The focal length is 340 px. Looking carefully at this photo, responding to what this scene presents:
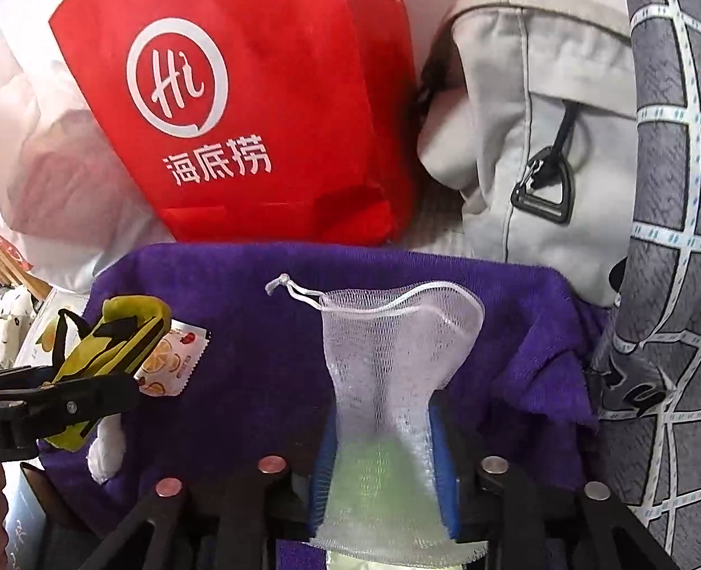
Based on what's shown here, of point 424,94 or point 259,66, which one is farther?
point 424,94

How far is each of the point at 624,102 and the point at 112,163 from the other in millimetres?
396

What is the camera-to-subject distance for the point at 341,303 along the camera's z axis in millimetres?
144

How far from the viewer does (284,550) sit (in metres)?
0.130

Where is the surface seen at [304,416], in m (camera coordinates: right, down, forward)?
(-0.026, 0.070, 0.175)

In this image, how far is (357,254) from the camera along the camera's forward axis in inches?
7.83

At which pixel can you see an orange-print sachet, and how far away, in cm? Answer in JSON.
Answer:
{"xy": [172, 362], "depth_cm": 21.2}

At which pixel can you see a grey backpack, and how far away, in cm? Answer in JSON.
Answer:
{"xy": [532, 117], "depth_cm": 14.1}

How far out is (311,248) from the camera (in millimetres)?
210

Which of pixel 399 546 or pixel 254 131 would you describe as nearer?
pixel 399 546

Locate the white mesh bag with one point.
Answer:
[392, 335]

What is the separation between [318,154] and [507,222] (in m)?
0.112

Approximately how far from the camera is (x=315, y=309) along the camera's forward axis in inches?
8.45

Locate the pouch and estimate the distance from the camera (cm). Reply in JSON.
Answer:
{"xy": [114, 335], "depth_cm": 15.7}

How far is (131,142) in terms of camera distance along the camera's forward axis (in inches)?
8.32

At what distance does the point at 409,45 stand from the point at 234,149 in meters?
0.140

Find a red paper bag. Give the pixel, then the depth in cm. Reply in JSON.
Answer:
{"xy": [242, 99], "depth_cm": 16.5}

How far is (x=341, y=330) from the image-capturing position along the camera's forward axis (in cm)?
13.7

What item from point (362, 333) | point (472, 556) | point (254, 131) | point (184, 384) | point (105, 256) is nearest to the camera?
point (472, 556)

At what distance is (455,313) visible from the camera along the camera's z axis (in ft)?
0.442

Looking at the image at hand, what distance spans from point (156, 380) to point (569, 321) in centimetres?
25.0

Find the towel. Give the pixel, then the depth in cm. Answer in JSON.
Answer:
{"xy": [242, 279], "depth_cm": 23.1}

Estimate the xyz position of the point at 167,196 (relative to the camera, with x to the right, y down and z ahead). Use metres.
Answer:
(-0.156, -0.077, 0.255)
